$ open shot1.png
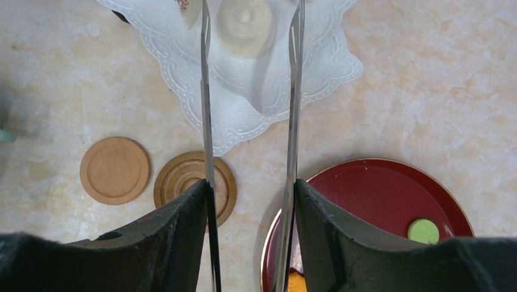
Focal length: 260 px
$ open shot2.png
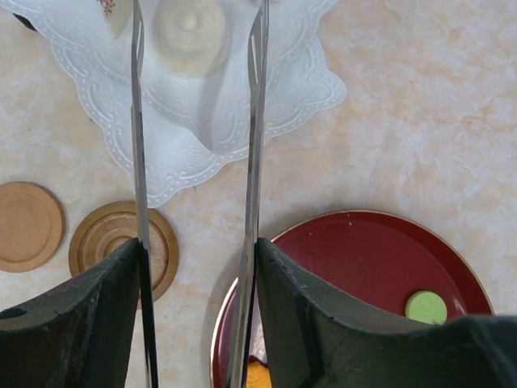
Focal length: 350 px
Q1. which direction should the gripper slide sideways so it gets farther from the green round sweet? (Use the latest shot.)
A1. left

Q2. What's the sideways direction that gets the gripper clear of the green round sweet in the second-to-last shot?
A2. left

